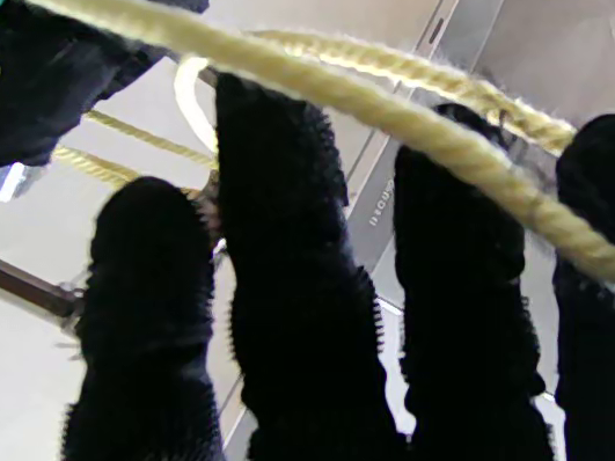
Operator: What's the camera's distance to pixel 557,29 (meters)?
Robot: 0.627 m
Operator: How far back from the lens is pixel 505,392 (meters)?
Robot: 0.093 m
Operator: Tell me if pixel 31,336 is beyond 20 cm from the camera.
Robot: yes
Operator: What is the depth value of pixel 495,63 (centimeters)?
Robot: 59.5 cm
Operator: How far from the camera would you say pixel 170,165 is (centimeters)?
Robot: 48.6 cm
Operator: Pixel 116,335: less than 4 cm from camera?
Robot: no
